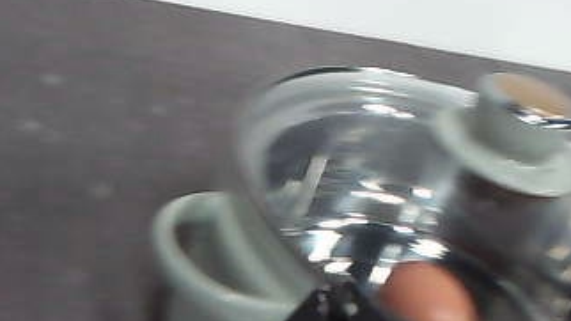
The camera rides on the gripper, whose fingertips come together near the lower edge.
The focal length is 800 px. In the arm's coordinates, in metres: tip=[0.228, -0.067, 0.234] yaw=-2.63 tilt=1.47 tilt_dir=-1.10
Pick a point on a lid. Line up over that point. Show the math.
Lid: pixel (380, 171)
Spot straight below the gripper: below the picture
Gap right in the picture ≈ 0.068 m
Gap up in the picture ≈ 0.300 m
Picture right, in the arm's axes = (cos(yaw), sin(yaw)) = (cos(-2.63), sin(-2.63)) = (-0.872, -0.490)
Picture up, in the arm's axes = (-sin(yaw), cos(yaw)) = (0.490, -0.872)
Move = gap right × picture right + gap up × picture up = 0.068 × (-0.872, -0.490) + 0.300 × (0.490, -0.872) = (0.088, -0.295) m
New position = tip + move = (0.228, -0.067) + (0.088, -0.295) = (0.316, -0.362) m
Length of the move = √(0.088² + (-0.295)²) = 0.308 m
Already lined up (within 0.02 m)? 0.308 ≥ 0.02, so no
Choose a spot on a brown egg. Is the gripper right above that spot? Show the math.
Brown egg: pixel (419, 291)
Spot straight below the gripper: below the picture
Gap right in the picture ≈ 0.087 m
Gap up in the picture ≈ 0.209 m
Picture right, in the arm's axes = (cos(yaw), sin(yaw)) = (cos(-2.63), sin(-2.63)) = (-0.872, -0.490)
Picture up, in the arm's axes = (-sin(yaw), cos(yaw)) = (0.490, -0.872)
Move = gap right × picture right + gap up × picture up = 0.087 × (-0.872, -0.490) + 0.209 × (0.490, -0.872) = (0.027, -0.225) m
New position = tip + move = (0.228, -0.067) + (0.027, -0.225) = (0.255, -0.292) m
Length of the move = √(0.027² + (-0.225)²) = 0.227 m
Lined up (within 0.02 m)? 0.227 ≥ 0.02, so no
